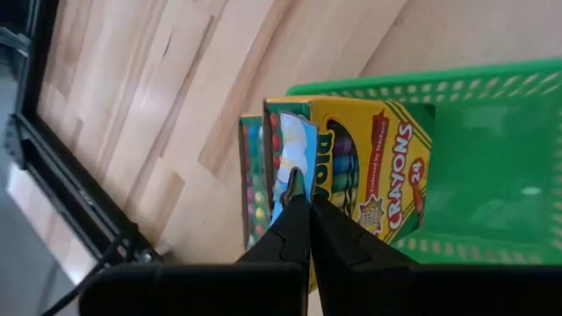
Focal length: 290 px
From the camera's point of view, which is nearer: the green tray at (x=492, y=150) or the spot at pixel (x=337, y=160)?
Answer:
The spot at pixel (x=337, y=160), it seems.
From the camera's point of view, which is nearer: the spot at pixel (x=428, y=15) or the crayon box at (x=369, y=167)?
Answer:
The crayon box at (x=369, y=167), it seems.
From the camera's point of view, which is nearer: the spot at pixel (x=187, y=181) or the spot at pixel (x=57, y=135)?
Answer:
The spot at pixel (x=187, y=181), it seems.
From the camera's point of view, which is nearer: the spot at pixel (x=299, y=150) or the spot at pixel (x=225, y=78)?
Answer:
The spot at pixel (x=299, y=150), it seems.
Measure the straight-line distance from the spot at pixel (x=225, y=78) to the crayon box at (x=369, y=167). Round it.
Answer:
18 cm
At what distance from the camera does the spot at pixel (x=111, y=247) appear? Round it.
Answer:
It's roughly 32 cm from the lens.
